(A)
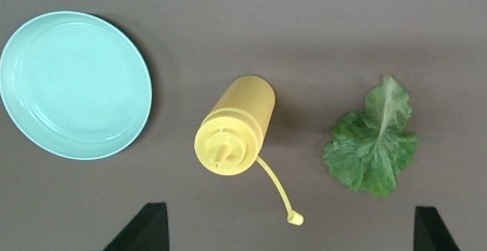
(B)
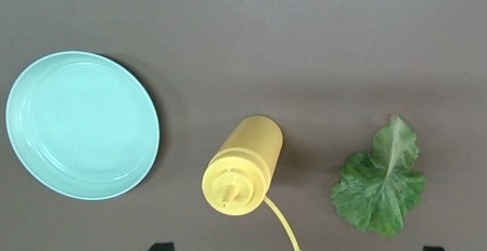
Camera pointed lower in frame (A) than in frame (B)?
Yes
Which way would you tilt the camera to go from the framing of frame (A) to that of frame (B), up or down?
Up
